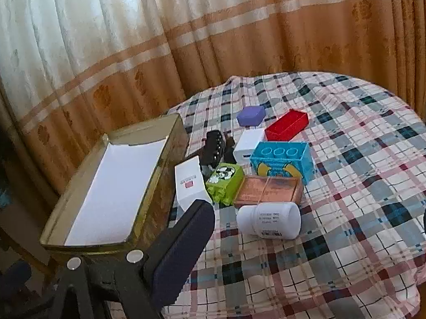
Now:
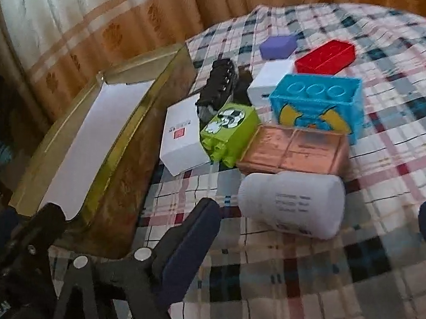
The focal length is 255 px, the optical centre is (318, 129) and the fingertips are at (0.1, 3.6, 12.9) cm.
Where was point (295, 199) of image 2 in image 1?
[270, 215]
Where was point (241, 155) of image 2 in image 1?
[234, 196]
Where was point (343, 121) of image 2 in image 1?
[297, 171]
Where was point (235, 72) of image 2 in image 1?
[223, 140]
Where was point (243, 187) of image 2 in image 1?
[239, 214]
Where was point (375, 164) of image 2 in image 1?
[320, 195]
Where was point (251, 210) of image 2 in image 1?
[245, 226]
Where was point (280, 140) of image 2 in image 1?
[259, 185]
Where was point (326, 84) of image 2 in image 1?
[285, 148]
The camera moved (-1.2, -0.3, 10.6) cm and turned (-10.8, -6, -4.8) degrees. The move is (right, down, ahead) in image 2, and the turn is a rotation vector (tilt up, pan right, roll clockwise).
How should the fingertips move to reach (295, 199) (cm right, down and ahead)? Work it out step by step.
Match in image 1: (270, 215)
Lens distortion: too large to triangulate
Estimated depth ≈ 12.3 cm
Right of the camera = (x − centre x) × depth ÷ focal length = (295 − 318) × 12.3 ÷ 255 = -1.1 cm
Down from the camera = (y − centre y) × depth ÷ focal length = (199 − 129) × 12.3 ÷ 255 = 3.4 cm
From the fingertips = (right, down, depth) − fingertips = (-1.1, 3.4, 12.3) − (0.1, 3.6, 12.9) = (-1.2, -0.2, -0.6) cm
Between the fingers? yes
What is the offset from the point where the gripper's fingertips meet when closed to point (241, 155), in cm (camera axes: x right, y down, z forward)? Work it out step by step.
Match in image 1: (234, 196)
Lens distortion: too large to triangulate
Estimated depth ≈ 18.2 cm
Right of the camera ≈ -5.7 cm
Down from the camera ≈ 1.9 cm
From the fingertips = (right, down, depth) − fingertips = (-5.7, 1.9, 18.2) − (0.1, 3.6, 12.9) = (-5.8, -1.7, 5.3) cm
Between the fingers? no
